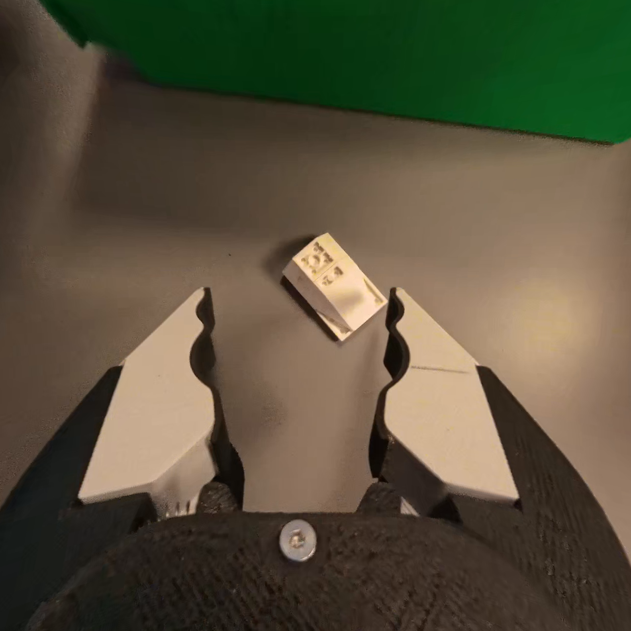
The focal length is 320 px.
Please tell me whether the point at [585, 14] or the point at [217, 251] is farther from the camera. point at [217, 251]
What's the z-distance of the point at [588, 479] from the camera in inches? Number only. 6.6
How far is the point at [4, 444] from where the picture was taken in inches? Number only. 6.6
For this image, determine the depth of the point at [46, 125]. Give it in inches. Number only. 7.1
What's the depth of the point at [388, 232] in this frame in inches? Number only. 7.0
